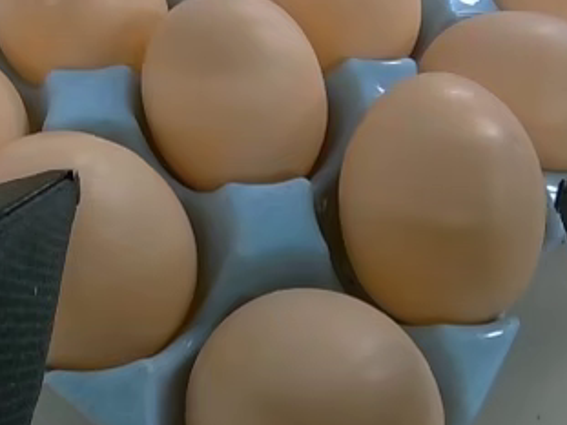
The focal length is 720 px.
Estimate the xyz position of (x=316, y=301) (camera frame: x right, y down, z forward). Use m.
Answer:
(0.005, 0.013, 0.107)

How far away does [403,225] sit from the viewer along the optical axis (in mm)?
117

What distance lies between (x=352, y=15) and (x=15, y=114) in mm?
76

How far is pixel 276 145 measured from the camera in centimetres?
13.5

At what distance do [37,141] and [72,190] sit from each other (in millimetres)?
25

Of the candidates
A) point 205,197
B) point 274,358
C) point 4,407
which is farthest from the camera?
point 205,197

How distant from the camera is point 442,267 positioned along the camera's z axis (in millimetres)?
117

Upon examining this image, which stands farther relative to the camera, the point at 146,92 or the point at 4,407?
the point at 146,92

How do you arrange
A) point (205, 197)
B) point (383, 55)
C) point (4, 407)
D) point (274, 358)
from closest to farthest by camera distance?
point (4, 407) → point (274, 358) → point (205, 197) → point (383, 55)

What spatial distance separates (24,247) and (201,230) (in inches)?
1.88

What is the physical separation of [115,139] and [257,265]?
0.04 metres

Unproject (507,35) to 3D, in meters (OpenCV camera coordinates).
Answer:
(0.048, -0.038, 0.153)

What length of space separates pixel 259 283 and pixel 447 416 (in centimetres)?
3.5

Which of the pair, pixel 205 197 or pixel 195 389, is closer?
pixel 195 389

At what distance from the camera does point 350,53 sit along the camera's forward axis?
0.535ft

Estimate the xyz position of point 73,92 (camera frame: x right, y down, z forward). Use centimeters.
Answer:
(-4.2, -2.4, 14.2)

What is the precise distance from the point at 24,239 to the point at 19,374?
0.049ft

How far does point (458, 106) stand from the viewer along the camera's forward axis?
12.0cm

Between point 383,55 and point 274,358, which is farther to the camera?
point 383,55

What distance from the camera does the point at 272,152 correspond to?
135 millimetres

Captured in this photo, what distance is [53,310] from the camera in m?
0.09

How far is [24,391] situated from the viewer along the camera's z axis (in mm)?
82

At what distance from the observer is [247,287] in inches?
4.70
